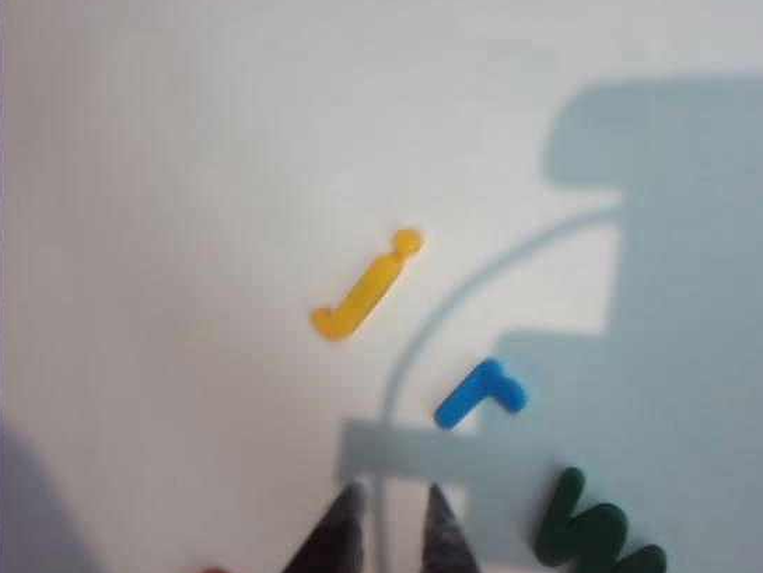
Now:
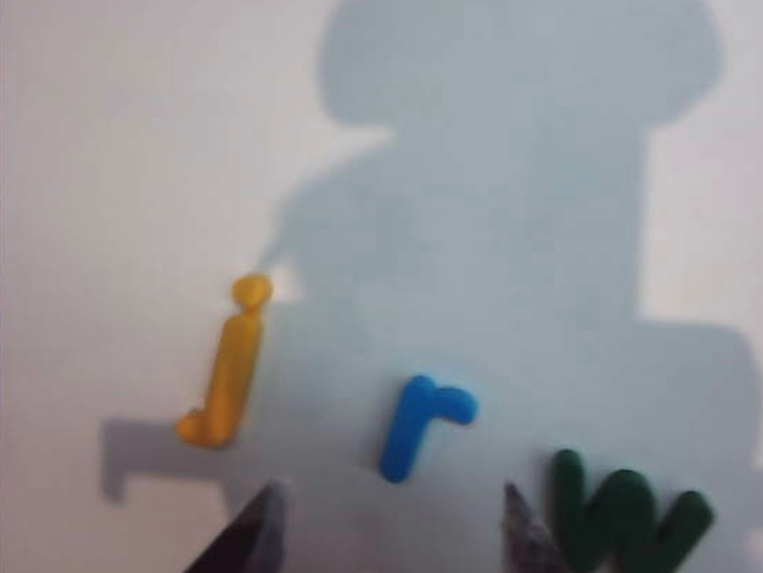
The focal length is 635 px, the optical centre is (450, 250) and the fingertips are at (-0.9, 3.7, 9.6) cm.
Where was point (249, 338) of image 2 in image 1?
[388, 276]
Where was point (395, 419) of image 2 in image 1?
[460, 384]
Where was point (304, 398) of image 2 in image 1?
[405, 337]
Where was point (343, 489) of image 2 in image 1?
[403, 418]
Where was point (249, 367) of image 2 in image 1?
[378, 296]
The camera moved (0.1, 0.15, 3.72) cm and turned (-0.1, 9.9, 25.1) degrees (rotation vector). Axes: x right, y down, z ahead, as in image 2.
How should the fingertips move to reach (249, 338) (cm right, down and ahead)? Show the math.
Match in image 1: (388, 276)
Lens distortion: small
With the camera's turn undone = (388, 276) rotated by (0.1, -9.9, -25.1) degrees = (295, 324)
Parallax in x = 295 − 249 = 46 px
Pixels from centre = 295 − 450 = -155 px
Depth = (focal length × move right − pixels from centre × move ahead) ÷ parallax = (635 × 0.1 − (-155) × 3.72) ÷ 46 = (63.5 − (-576.6)) ÷ 46 = 640.1 ÷ 46 = 13.9 cm
Right of the camera = (x − centre x) × depth ÷ focal length = (249 − 450) × 13.9 ÷ 635 = -4.4 cm
Down from the camera = (y − centre y) × depth ÷ focal length = (338 − 250) × 13.9 ÷ 635 = 1.9 cm
From the fingertips = (right, down, depth) − fingertips = (-4.4, 1.9, 13.9) − (-0.9, 3.7, 9.6) = (-3.5, -1.8, 4.3) cm
Between the fingers? no
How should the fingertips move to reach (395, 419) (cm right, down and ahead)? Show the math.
Match in image 1: (460, 384)
Lens distortion: small
With the camera's turn undone = (460, 384) rotated by (0.1, -9.9, -25.1) degrees = (409, 390)
Parallax in y = 390 − 419 = -29 px
Pixels from centre = 390 − 250 = 140 px
Depth = (focal length × move down − pixels from centre × move ahead) ÷ parallax = (635 × 0.15 − 140 × 3.72) ÷ (-29) = (95.25 − 520.8) ÷ (-29) = -425.55 ÷ (-29) = 14.7 cm
Right of the camera = (x − centre x) × depth ÷ focal length = (395 − 450) × 14.7 ÷ 635 = -1.3 cm
Down from the camera = (y − centre y) × depth ÷ focal length = (419 − 250) × 14.7 ÷ 635 = 3.9 cm
From the fingertips = (right, down, depth) − fingertips = (-1.3, 3.9, 14.7) − (-0.9, 3.7, 9.6) = (-0.4, 0.2, 5.1) cm
Between the fingers? no
